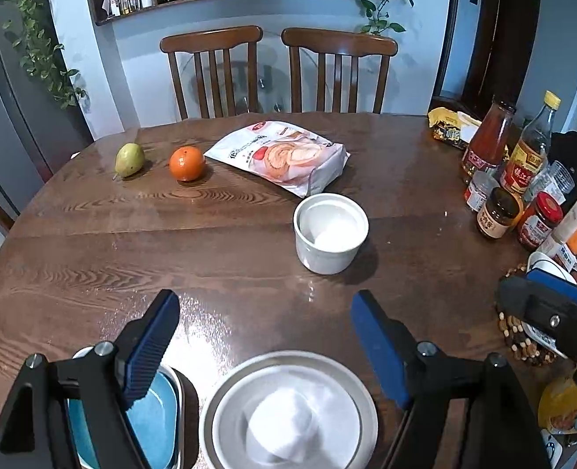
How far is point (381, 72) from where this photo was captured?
86.1 centimetres

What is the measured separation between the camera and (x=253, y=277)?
1.050 feet

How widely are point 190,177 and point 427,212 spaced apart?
15.20 inches

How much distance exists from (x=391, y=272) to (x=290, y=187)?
7.09 inches

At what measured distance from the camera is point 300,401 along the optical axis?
22.1 centimetres

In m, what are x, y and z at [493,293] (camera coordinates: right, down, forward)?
(0.296, 0.087, 0.299)

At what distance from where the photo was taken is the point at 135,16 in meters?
0.819

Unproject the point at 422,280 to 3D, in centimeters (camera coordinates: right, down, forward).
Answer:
(17.4, 6.0, 31.6)

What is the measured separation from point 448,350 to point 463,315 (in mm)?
55

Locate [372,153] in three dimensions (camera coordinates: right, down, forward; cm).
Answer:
(16.2, -15.3, 48.2)

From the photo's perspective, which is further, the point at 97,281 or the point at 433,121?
the point at 433,121

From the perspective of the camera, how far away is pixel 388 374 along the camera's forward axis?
0.248 feet

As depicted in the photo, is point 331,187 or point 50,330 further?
point 331,187

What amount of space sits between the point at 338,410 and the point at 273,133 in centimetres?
43.6

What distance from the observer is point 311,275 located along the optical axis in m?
0.323

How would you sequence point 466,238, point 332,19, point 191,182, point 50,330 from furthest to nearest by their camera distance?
point 332,19
point 191,182
point 466,238
point 50,330

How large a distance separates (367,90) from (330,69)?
0.406m

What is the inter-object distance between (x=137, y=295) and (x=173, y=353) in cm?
9.3

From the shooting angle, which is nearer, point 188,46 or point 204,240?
point 204,240

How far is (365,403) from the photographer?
18.4cm

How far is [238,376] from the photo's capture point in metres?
0.198

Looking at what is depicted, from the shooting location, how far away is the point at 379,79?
88.0 centimetres

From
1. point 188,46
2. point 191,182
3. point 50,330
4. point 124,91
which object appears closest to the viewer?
point 50,330
